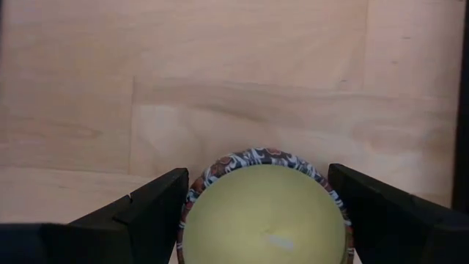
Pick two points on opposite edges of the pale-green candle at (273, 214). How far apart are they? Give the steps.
Real size ≈ 5.2 cm
Edge pixels: (188, 214), (341, 214)
Apparent size = 341 - 188 = 153 px
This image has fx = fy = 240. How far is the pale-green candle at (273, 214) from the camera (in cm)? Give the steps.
Depth = focal length · real size / apparent size = 240 · 5.2 / 153 = 8.2 cm
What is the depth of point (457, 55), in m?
0.115
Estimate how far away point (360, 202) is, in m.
0.082
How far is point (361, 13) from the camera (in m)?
0.116
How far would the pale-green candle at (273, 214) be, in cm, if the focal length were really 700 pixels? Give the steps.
Depth = focal length · real size / apparent size = 700 · 5.2 / 153 = 23.8 cm
